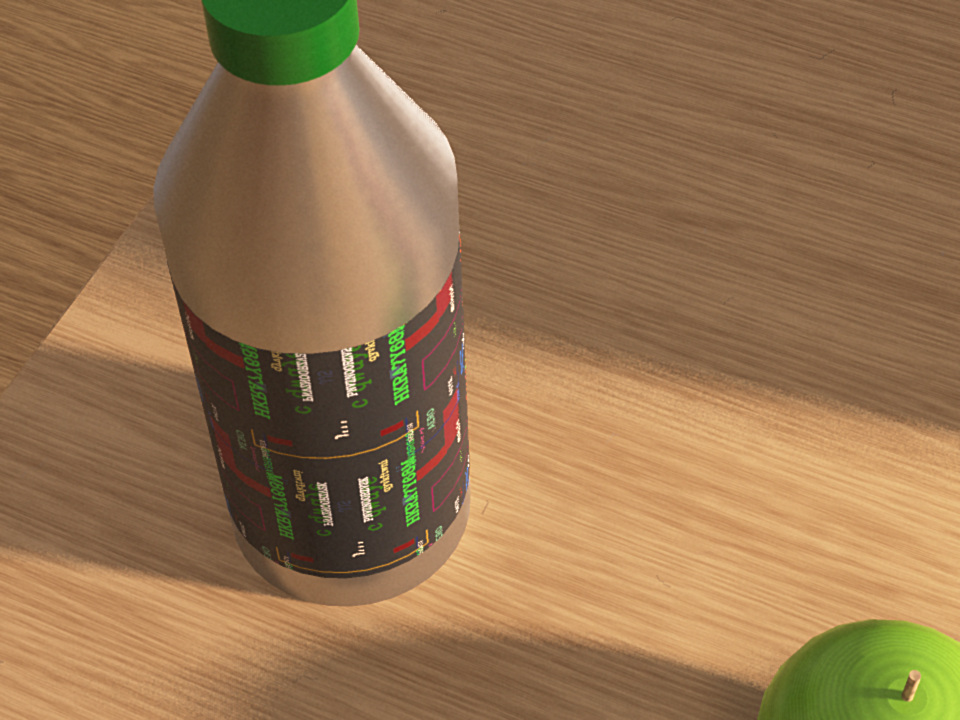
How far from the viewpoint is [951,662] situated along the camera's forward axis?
0.403 m

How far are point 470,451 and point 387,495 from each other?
2.77 inches

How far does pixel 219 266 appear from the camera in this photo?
37.3 cm

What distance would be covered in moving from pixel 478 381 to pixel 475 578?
0.066 m

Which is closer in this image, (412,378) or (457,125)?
(412,378)

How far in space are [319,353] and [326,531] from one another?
73 mm

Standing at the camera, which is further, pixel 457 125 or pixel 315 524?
pixel 457 125

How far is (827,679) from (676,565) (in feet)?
0.276

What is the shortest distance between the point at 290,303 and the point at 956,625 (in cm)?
20.7

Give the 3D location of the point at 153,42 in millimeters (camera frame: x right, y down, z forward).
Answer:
(-297, -288, 1625)

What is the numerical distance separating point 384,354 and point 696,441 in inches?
5.52

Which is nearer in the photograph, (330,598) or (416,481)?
(416,481)

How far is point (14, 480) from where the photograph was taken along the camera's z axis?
501 millimetres

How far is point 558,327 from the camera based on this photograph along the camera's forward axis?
1.740ft

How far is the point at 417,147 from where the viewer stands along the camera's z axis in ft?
1.238

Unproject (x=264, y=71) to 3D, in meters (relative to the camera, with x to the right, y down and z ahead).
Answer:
(-0.042, -0.056, 0.345)

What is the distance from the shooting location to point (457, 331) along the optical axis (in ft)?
1.379

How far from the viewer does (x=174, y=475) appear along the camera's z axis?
501mm

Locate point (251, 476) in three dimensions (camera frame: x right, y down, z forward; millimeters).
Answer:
(-56, 28, 435)

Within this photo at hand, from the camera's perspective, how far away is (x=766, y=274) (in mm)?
541

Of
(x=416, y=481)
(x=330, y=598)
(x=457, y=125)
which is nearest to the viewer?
(x=416, y=481)

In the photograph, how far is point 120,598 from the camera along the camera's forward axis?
478mm

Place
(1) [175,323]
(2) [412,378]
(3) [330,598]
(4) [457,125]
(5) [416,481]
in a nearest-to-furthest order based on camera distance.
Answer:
(2) [412,378]
(5) [416,481]
(3) [330,598]
(1) [175,323]
(4) [457,125]
